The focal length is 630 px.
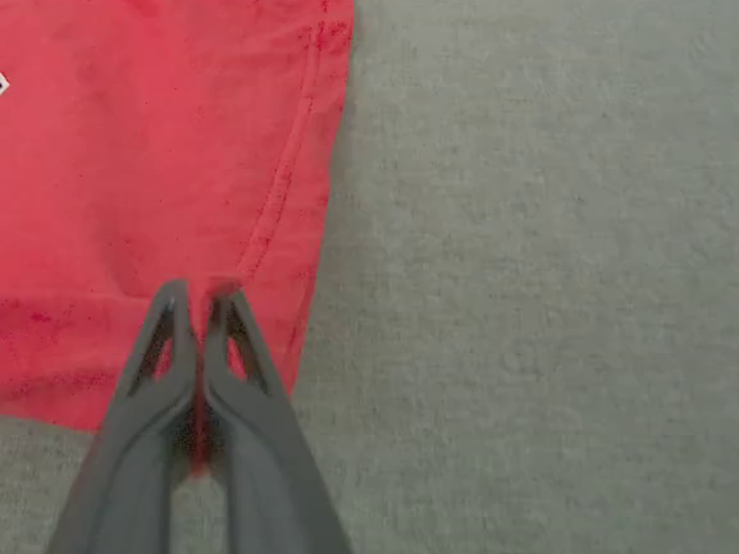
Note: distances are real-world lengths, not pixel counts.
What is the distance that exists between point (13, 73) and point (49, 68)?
0.017 meters

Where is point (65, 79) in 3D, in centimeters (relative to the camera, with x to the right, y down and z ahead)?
(-12.2, -8.1, 23.4)

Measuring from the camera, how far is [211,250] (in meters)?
0.191

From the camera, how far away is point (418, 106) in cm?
25.4

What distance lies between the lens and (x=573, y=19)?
0.300m

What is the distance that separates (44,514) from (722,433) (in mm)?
180

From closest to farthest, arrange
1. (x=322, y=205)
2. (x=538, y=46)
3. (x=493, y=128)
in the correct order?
(x=322, y=205)
(x=493, y=128)
(x=538, y=46)

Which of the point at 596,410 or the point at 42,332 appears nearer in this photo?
the point at 42,332

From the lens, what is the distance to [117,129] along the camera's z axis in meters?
0.221

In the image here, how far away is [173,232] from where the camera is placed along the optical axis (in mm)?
195

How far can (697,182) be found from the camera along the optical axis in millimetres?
247

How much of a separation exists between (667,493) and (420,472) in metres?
0.061

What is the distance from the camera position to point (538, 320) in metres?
0.207

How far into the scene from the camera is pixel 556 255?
22.1 cm

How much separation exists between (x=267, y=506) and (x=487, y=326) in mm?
144

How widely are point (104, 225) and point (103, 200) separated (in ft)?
0.039

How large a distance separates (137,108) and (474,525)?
0.592 ft

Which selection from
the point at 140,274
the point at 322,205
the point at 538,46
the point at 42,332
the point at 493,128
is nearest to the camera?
the point at 42,332

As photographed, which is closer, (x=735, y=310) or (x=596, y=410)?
(x=596, y=410)

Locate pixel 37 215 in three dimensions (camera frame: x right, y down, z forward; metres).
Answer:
(-0.106, -0.019, 0.186)

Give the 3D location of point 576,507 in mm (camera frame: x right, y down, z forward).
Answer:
(49, 57, 180)

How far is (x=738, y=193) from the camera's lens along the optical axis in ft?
0.808

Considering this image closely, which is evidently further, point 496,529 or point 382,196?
point 382,196
